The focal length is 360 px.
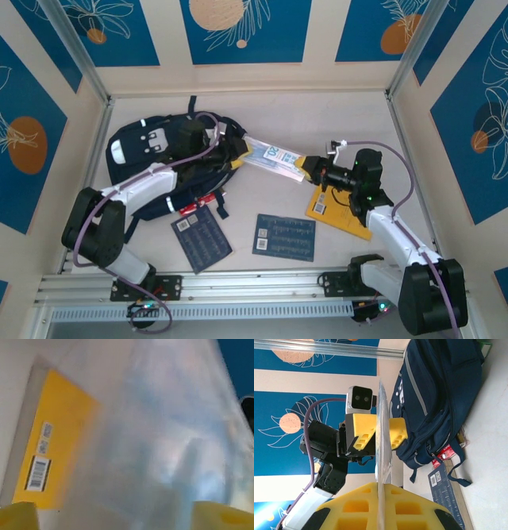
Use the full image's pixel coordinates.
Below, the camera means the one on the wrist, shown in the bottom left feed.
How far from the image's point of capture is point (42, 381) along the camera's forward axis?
36.0 centimetres

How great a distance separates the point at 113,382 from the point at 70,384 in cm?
18.3

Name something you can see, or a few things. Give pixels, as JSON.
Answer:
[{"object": "packet", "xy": [172, 395]}]

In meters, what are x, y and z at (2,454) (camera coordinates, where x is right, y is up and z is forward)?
(-0.117, -0.019, 0.339)

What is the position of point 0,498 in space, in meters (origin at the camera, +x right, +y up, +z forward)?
(-0.119, -0.059, 0.344)

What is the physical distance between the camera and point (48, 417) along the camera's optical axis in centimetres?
37.4

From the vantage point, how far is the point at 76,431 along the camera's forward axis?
1.440 ft

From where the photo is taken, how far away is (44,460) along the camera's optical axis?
38.3 centimetres

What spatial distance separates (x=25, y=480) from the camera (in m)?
0.356

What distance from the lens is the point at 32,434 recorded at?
354mm

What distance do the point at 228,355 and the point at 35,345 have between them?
0.414m

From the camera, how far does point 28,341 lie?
35.0 cm

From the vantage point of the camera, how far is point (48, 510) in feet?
1.371
